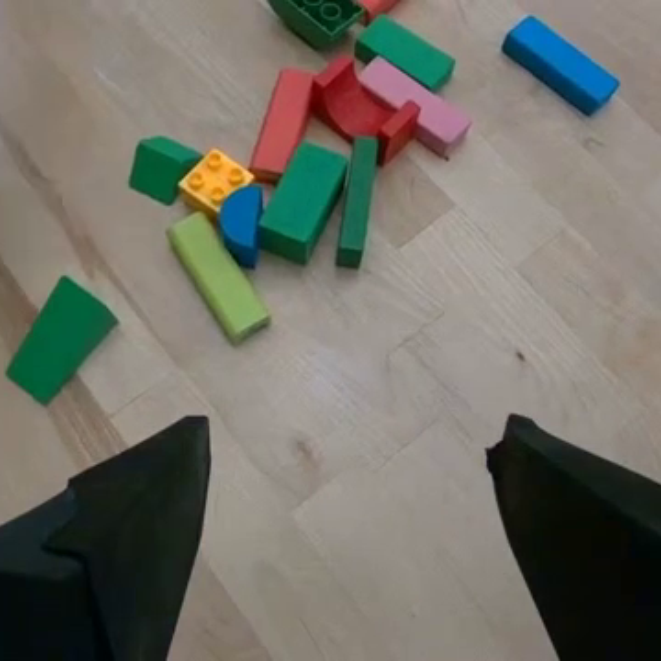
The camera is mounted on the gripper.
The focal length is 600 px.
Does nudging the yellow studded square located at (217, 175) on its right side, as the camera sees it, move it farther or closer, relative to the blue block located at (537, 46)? farther
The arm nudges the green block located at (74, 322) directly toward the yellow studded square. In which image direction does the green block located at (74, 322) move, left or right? right
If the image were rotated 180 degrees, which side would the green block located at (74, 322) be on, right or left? right
